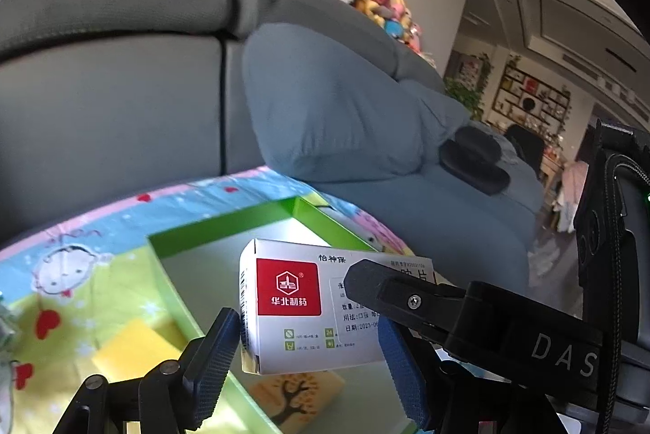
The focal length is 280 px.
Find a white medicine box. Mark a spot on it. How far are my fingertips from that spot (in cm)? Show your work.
Where the fingertips would meet: at (309, 313), depth ≈ 13.1 cm
White medicine box: at (309, 316), depth ≈ 10.4 cm
Ahead = object depth - fingertip depth = 10.4 - 13.1 = -2.7 cm
Right of the fingertips ≈ 0.0 cm
Down from the fingertips ≈ -0.6 cm
Distance = √(ahead² + right² + down²) = √((-2.7)² + 0.0² + (-0.6)²) = 2.8 cm
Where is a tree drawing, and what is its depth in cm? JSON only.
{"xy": [300, 397], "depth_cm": 17.7}
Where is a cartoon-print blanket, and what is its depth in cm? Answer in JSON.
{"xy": [88, 248], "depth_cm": 28.0}
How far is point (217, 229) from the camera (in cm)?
27.5
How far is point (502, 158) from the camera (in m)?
1.084
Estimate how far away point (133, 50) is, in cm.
33.9
